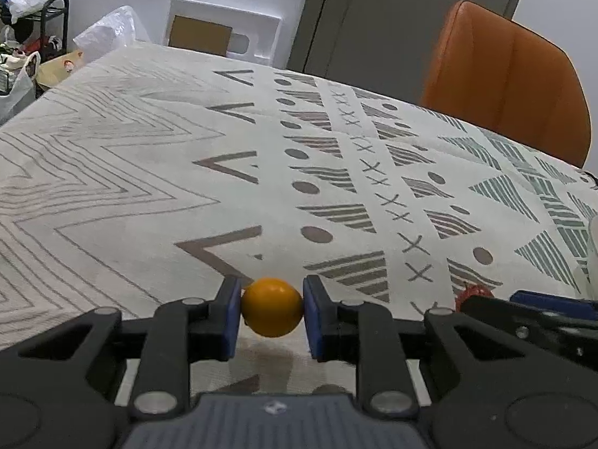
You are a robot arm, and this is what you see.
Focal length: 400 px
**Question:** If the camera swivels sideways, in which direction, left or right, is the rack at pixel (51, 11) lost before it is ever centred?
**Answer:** right

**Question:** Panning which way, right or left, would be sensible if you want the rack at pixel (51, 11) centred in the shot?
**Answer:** left

